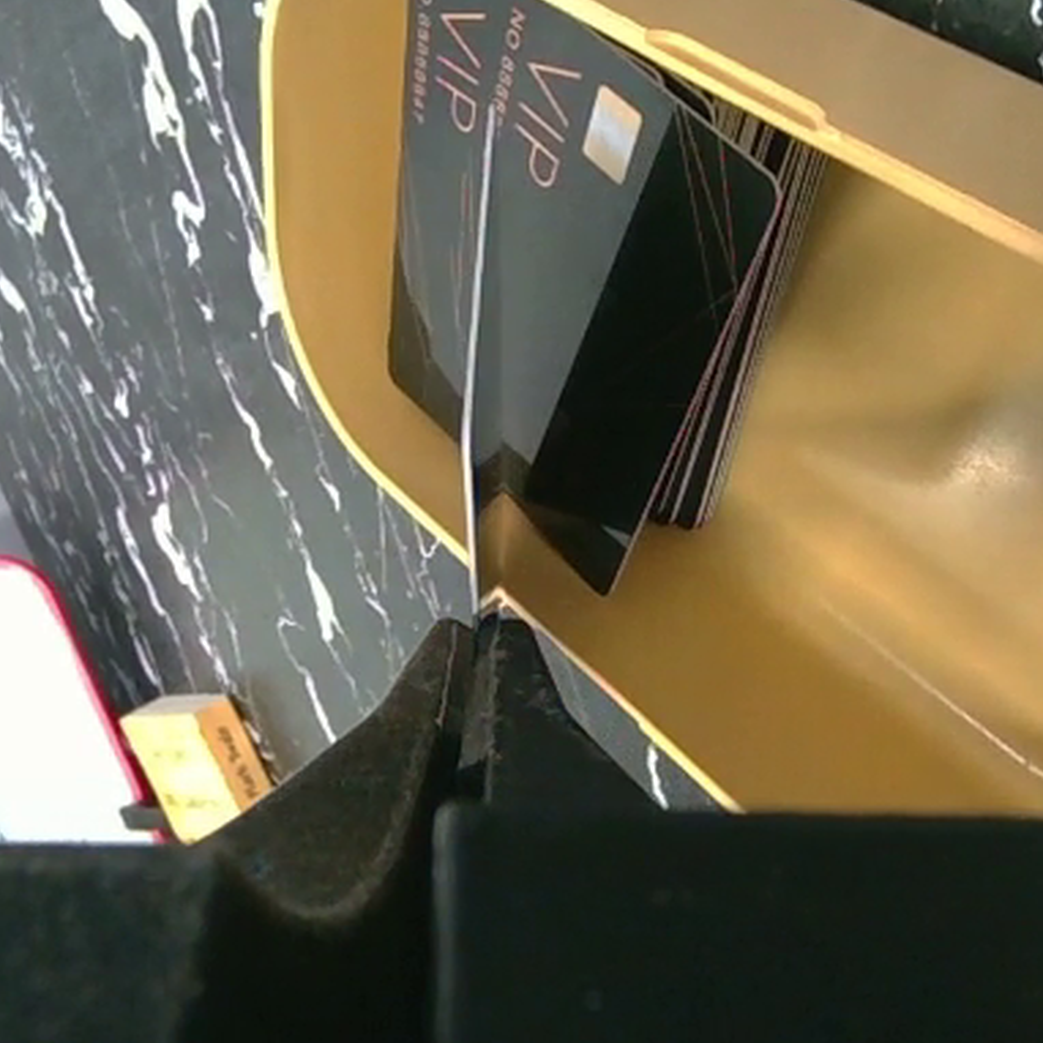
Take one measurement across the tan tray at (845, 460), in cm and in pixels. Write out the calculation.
Real span ≈ 10.5 cm
Endpoints: (693, 773), (1029, 83)
Apparent span = √((1029 - 693)² + (773 - 83)²) = 767 px
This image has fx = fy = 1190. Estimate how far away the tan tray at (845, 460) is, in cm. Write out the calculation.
Depth = focal length × real span / apparent span = 1190 × 10.5 / 767 = 16.3 cm
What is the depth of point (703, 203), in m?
0.155
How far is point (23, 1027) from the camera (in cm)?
3.0
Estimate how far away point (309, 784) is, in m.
0.090
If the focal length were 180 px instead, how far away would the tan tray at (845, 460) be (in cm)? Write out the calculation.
Depth = focal length × real span / apparent span = 180 × 10.5 / 767 = 2.5 cm
